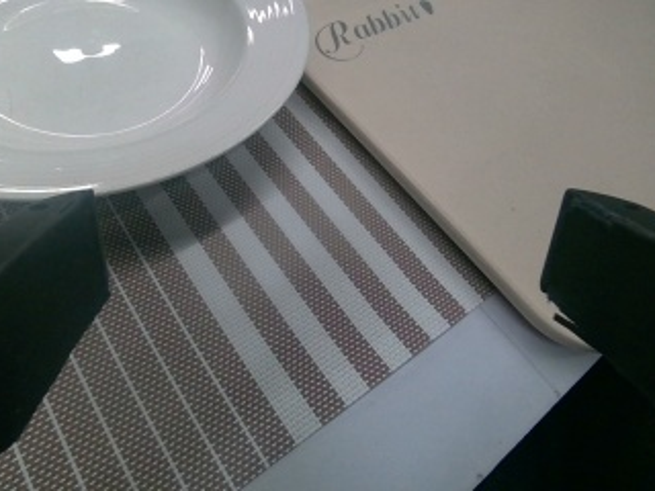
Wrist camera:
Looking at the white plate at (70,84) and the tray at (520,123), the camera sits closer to the white plate.
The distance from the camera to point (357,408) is 16.5 cm.
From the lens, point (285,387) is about 16.3 cm away.
